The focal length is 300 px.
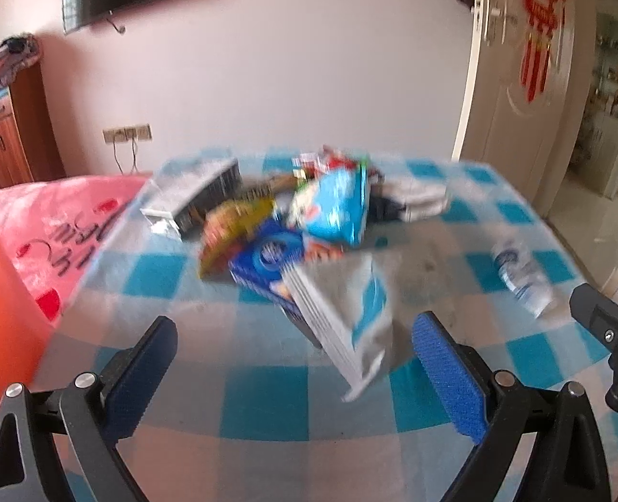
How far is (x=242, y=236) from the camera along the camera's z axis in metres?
0.224

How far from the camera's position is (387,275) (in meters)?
0.178

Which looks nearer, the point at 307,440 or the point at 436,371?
the point at 436,371

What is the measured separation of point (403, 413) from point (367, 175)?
174mm

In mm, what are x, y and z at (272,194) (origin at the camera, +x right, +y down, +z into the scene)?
(-39, -61, 310)

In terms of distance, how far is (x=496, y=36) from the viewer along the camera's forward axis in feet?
2.257

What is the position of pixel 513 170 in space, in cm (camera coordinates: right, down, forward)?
(100.7, -37.3, 114.6)

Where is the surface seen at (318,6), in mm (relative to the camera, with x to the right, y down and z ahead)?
(60, -1063, 960)

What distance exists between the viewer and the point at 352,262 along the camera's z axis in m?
0.178

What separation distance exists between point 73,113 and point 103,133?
27.7 cm

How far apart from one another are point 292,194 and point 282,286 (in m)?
0.144

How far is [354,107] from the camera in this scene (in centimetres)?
129.3

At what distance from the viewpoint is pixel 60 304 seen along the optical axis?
32.1 cm

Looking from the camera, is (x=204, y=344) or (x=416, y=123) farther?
(x=416, y=123)

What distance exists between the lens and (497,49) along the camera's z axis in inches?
28.57

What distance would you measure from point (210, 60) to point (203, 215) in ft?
4.082

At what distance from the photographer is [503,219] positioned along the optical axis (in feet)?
1.110

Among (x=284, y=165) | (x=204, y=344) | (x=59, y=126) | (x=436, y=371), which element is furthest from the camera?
(x=59, y=126)

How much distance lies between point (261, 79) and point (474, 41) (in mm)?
953

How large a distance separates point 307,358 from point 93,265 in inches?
9.17

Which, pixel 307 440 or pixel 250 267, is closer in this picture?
pixel 307 440

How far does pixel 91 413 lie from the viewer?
0.161ft

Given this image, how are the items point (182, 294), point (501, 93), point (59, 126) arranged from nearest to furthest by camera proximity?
point (182, 294) < point (501, 93) < point (59, 126)
